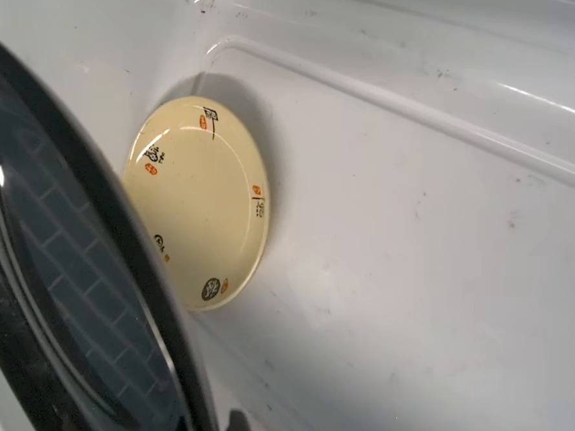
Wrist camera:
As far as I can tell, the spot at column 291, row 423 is 306 millimetres from the camera.
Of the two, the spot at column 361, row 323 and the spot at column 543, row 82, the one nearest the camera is the spot at column 543, row 82.
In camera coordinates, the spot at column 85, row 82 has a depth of 273 millimetres.
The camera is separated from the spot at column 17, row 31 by 225 millimetres.
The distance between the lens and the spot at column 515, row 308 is 240 millimetres.
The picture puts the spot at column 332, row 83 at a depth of 277 millimetres.
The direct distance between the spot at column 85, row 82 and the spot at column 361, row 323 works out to 230 millimetres.
